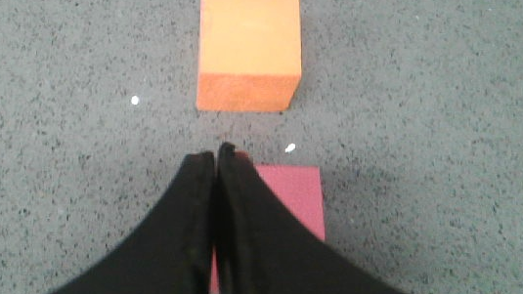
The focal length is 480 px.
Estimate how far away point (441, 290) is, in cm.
28.0
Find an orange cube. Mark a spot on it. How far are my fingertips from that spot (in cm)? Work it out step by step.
Where the fingertips would meet: pixel (213, 213), depth ~ 11.6 cm
Orange cube: pixel (249, 39), depth ~ 27.7 cm
Forward = object depth - fingertip depth = 27.7 - 11.6 = 16.1 cm
Right of the fingertips ~ 2.1 cm
Down from the fingertips ~ -5.4 cm
Total distance = sqrt(forward**2 + right**2 + down**2) = sqrt(16.1**2 + 2.1**2 + (-5.4)**2) = 17.1 cm
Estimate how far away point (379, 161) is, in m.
0.31
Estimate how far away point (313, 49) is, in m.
0.34
